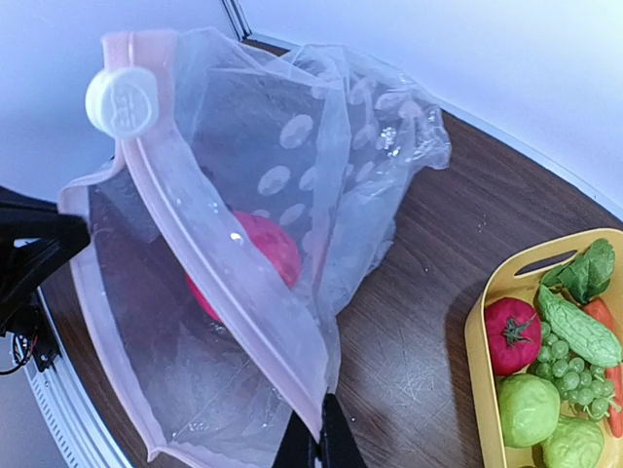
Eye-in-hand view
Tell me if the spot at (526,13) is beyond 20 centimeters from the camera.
yep
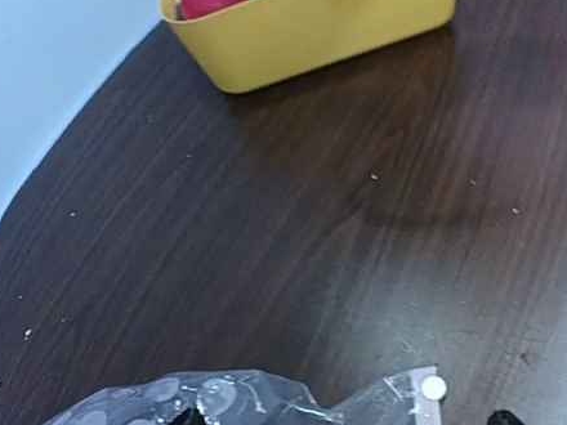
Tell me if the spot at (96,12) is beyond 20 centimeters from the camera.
yep
